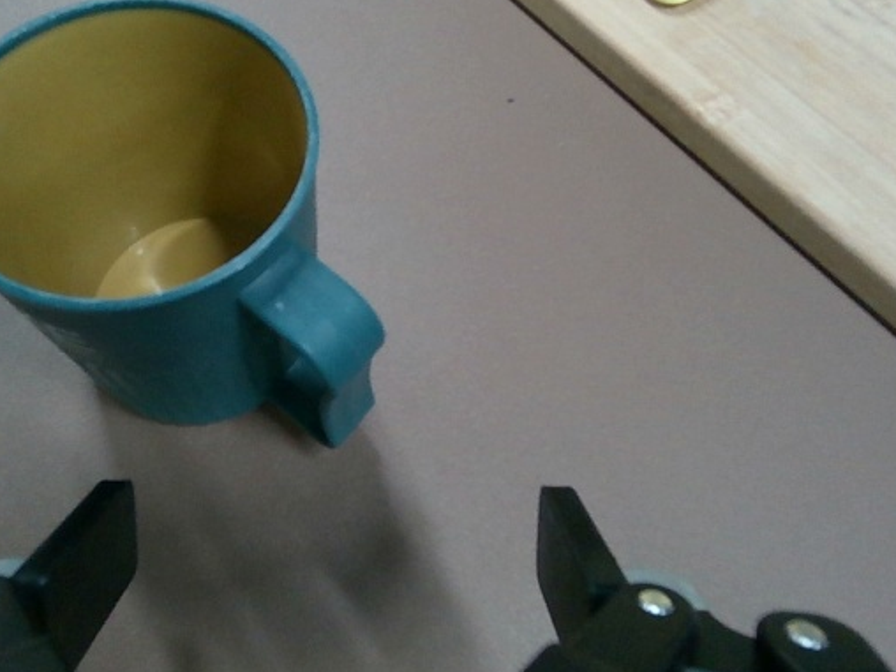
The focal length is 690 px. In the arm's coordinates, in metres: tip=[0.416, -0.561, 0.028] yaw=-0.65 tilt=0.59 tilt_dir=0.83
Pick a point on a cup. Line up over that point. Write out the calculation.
Cup: at (119, 161)
Going straight down, the gripper lands at: (338, 544)
Gap right in the picture ≈ -0.066 m
Gap up in the picture ≈ 0.100 m
Picture right, in the arm's axes = (cos(yaw), sin(yaw)) = (cos(-0.65), sin(-0.65)) = (0.796, -0.605)
Picture up, in the arm's axes = (-sin(yaw), cos(yaw)) = (0.605, 0.796)
Move = gap right × picture right + gap up × picture up = -0.066 × (0.796, -0.605) + 0.100 × (0.605, 0.796) = (0.008, 0.120) m
Goal = tip + move = (0.416, -0.561) + (0.008, 0.120) = (0.424, -0.441) m
Length of the move = √(0.008² + 0.120²) = 0.120 m
Lined up to begin with (within 0.02 m)? 0.120 ≥ 0.02, so no
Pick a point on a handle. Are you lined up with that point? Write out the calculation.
Handle: at (330, 328)
Going straight down, the gripper lands at: (338, 544)
Gap right in the picture ≈ -0.001 m
Gap up in the picture ≈ 0.032 m
Picture right, in the arm's axes = (cos(yaw), sin(yaw)) = (cos(-0.65), sin(-0.65)) = (0.796, -0.605)
Picture up, in the arm's axes = (-sin(yaw), cos(yaw)) = (0.605, 0.796)
Move = gap right × picture right + gap up × picture up = -0.001 × (0.796, -0.605) + 0.032 × (0.605, 0.796) = (0.019, 0.026) m
Goal = tip + move = (0.416, -0.561) + (0.019, 0.026) = (0.435, -0.535) m
Length of the move = √(0.019² + 0.026²) = 0.032 m
Lined up (within 0.02 m)? 0.032 ≥ 0.02, so no
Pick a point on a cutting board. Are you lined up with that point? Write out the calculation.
Cutting board: at (792, 76)
Going straight down, the gripper lands at: (338, 544)
Gap right in the picture ≈ 0.180 m
Gap up in the picture ≈ 0.171 m
Picture right, in the arm's axes = (cos(yaw), sin(yaw)) = (cos(-0.65), sin(-0.65)) = (0.796, -0.605)
Picture up, in the arm's axes = (-sin(yaw), cos(yaw)) = (0.605, 0.796)
Move = gap right × picture right + gap up × picture up = 0.180 × (0.796, -0.605) + 0.171 × (0.605, 0.796) = (0.247, 0.027) m
Goal = tip + move = (0.416, -0.561) + (0.247, 0.027) = (0.663, -0.534) m
Length of the move = √(0.247² + 0.027²) = 0.248 m
Lined up (within 0.02 m)? 0.248 ≥ 0.02, so no
